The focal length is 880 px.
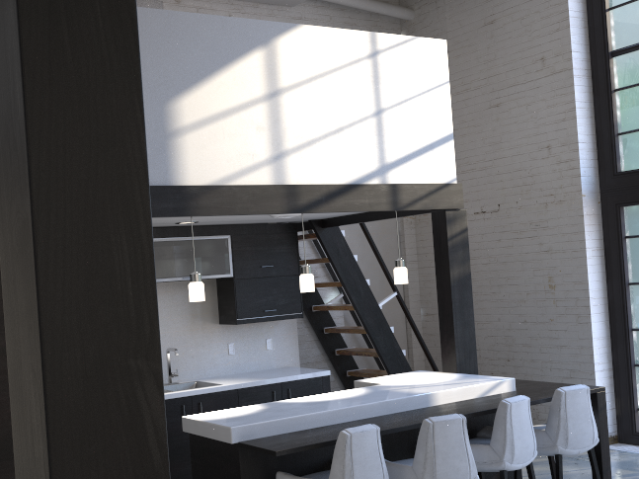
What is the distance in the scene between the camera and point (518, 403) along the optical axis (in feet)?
17.7

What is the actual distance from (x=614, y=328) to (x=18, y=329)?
792 cm

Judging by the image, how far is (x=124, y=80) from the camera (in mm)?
1129

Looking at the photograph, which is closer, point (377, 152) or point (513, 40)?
point (377, 152)

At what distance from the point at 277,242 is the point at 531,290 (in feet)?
8.55

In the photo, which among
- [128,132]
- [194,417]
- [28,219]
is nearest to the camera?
[28,219]

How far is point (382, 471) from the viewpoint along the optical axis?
15.7 ft

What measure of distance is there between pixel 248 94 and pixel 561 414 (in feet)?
9.48

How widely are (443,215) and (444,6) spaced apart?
3764 mm

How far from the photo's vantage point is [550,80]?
8.54m

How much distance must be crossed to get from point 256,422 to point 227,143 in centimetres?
181

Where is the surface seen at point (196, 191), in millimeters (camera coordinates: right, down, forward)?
(-775, -303, 5468)

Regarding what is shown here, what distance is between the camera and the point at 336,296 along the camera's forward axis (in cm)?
939

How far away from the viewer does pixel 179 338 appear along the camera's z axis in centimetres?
789

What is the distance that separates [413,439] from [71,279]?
481 centimetres

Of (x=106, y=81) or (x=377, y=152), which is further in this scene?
(x=377, y=152)

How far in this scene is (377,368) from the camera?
32.1 ft

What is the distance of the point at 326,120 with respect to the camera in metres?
6.13

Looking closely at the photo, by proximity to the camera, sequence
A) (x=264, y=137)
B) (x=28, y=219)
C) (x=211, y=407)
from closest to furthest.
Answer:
(x=28, y=219) → (x=264, y=137) → (x=211, y=407)

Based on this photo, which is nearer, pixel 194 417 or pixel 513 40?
pixel 194 417

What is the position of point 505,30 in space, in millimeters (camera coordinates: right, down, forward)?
(1841, -2083, 8977)

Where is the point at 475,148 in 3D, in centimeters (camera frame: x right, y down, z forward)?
(162, -95, 935)

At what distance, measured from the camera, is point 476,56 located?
9.31m
